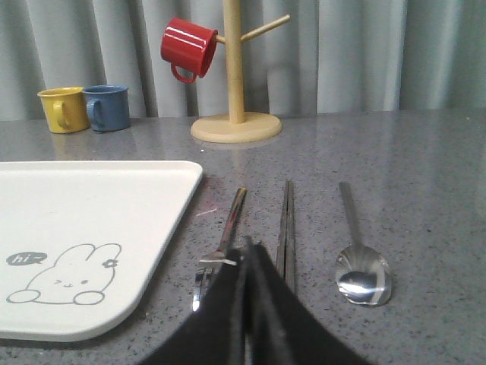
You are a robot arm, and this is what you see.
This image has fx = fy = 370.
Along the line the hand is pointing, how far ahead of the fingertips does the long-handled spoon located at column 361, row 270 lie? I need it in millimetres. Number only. 120
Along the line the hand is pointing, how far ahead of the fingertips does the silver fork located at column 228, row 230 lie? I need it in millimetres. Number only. 187
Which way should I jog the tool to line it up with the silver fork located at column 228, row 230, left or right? left
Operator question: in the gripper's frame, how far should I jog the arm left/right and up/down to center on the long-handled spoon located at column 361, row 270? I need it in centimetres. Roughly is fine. 8 to the right, 8 down
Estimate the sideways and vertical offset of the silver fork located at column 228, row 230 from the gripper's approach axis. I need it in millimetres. 15 to the left, 88 down
